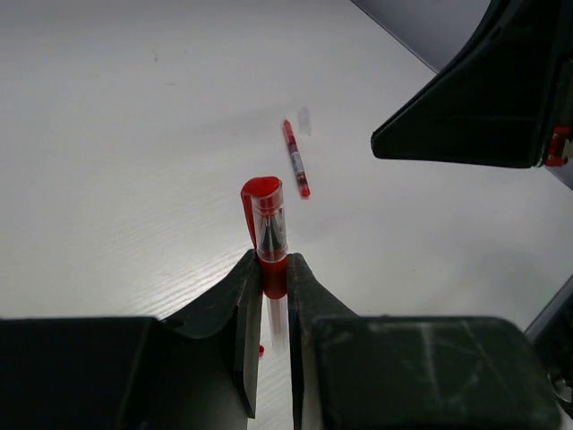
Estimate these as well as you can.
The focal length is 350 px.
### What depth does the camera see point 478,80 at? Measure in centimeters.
17.1 cm

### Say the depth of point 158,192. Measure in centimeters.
33.6 cm

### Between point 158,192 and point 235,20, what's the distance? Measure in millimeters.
370 mm

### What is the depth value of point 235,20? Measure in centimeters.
55.8 cm

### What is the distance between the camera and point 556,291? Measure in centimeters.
40.3 cm

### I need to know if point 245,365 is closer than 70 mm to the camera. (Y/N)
N

